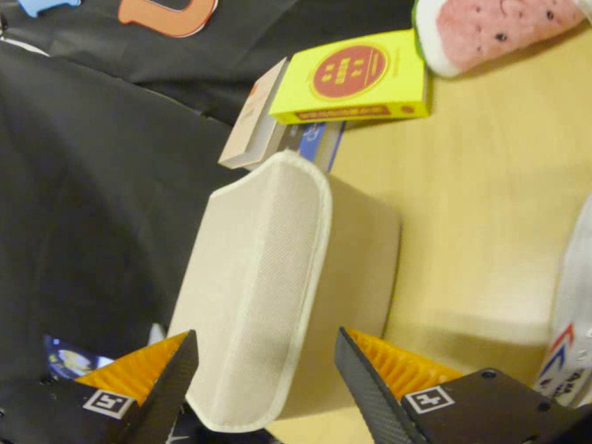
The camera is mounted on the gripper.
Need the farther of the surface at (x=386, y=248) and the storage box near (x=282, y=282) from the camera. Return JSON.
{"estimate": "surface at (x=386, y=248)"}
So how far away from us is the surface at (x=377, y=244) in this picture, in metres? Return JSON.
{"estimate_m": 0.265}
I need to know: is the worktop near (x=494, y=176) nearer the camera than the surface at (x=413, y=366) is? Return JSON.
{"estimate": false}
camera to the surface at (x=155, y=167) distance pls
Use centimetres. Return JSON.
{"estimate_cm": 84.7}
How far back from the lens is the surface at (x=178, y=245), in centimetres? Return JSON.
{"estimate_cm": 89.0}
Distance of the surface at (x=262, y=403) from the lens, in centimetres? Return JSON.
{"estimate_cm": 15.7}
